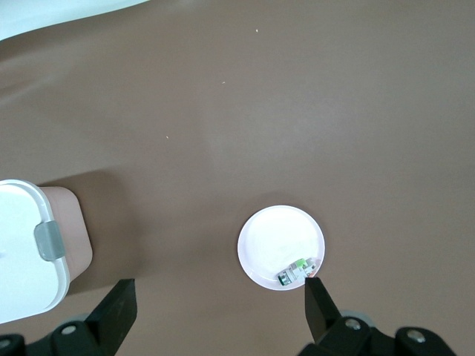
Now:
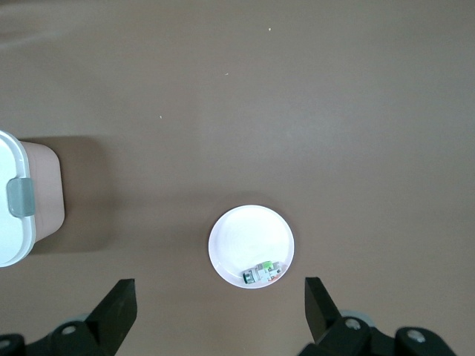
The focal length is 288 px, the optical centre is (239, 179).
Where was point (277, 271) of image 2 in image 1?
[311, 267]
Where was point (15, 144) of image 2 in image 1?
[35, 190]
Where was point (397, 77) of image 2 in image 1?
[393, 50]
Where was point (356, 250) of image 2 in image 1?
[387, 231]
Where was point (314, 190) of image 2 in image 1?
[332, 179]
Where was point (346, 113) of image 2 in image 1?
[350, 97]
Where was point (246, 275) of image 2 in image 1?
[281, 277]
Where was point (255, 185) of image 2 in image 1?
[273, 186]
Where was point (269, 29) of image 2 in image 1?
[256, 30]
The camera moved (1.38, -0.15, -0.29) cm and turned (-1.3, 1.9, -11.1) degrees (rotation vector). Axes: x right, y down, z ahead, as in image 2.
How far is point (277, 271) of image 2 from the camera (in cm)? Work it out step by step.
Same point in image 1: (311, 267)
Lens distortion: small
Corrected for the turn = (311, 267) rotated by (1.3, -1.9, 11.1) degrees = (283, 270)
Parallax in x = 283 - 277 = 6 px, too small to triangulate
Depth by eye: about 61.6 cm
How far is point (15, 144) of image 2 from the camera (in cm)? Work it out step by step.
Same point in image 1: (35, 190)
Lens distortion: small
Corrected for the turn = (35, 190) rotated by (1.3, -1.9, 11.1) degrees = (23, 142)
Parallax in x = 23 - 15 = 8 px, too small to triangulate
Depth by eye: about 47.6 cm
